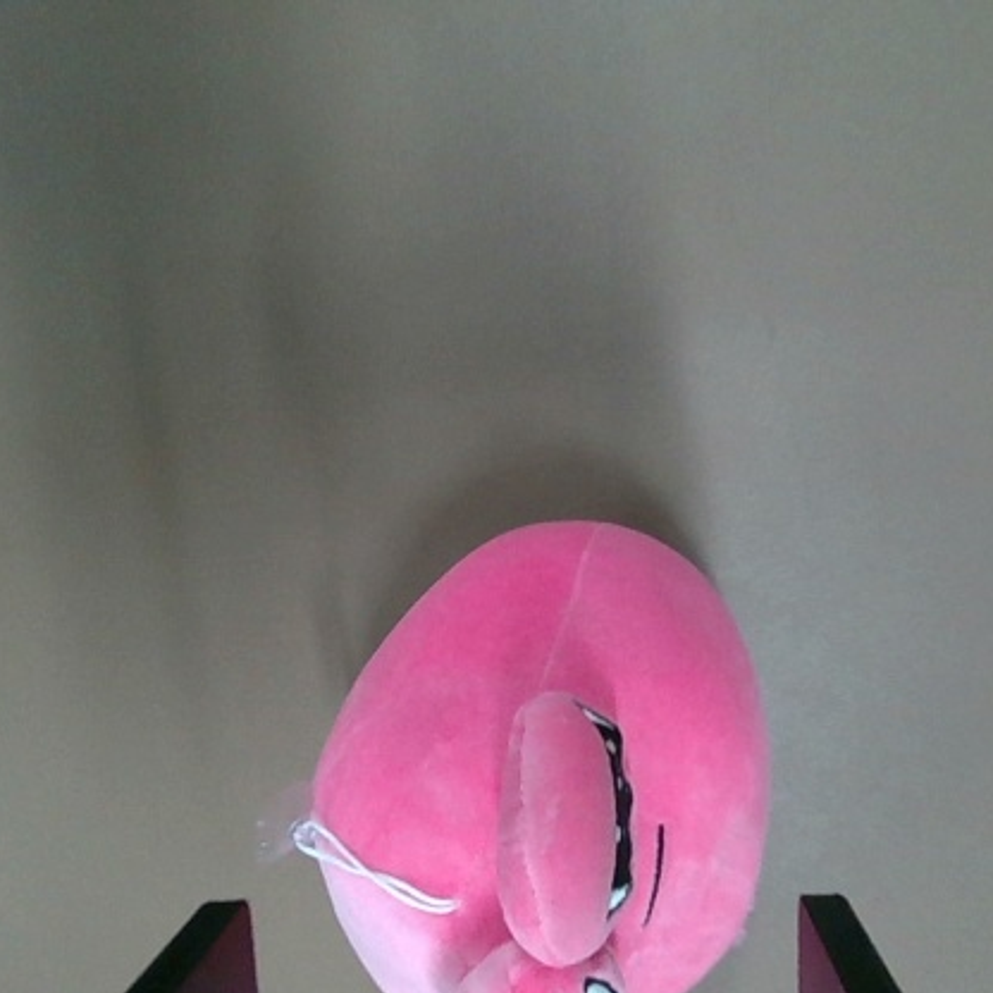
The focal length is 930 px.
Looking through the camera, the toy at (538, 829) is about 21.0 centimetres away.
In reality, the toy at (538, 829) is 15.9 centimetres wide.
